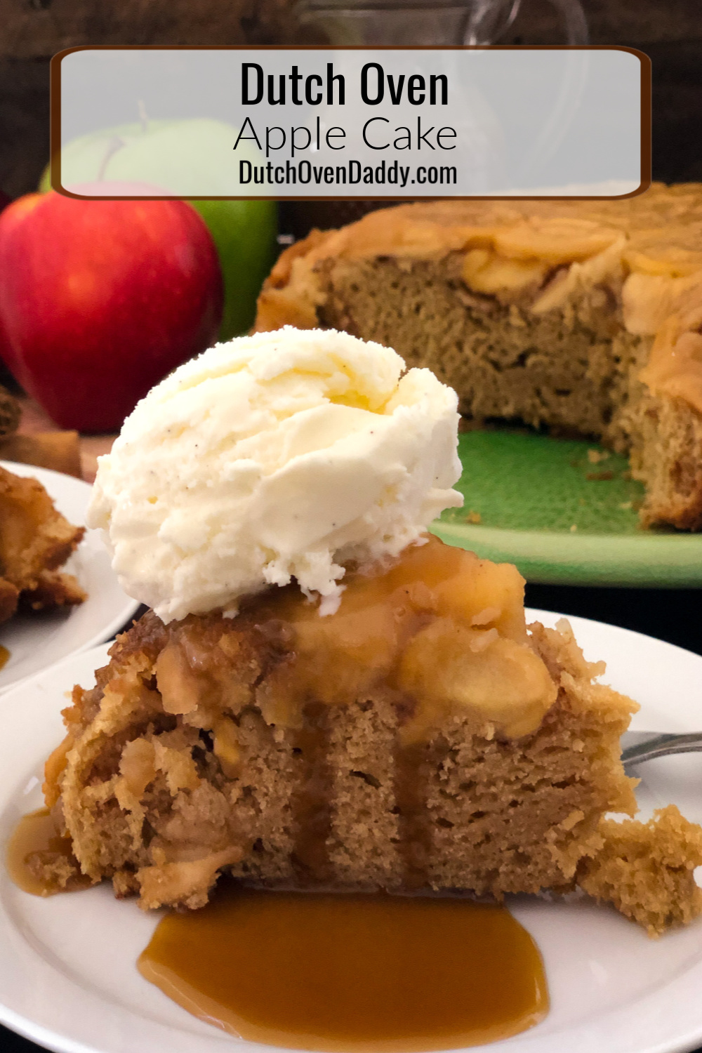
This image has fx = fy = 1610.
**Verify: width of the scoop of vanilla ice cream > 4.2 centimetres? Yes or no?**
Yes.

**In terms of depth, which comes first from the camera: the scoop of vanilla ice cream or the green apple at pixel (187, 177)? Use a full sentence.**
Between the scoop of vanilla ice cream and the green apple at pixel (187, 177), the one that comes first in depth is the scoop of vanilla ice cream.

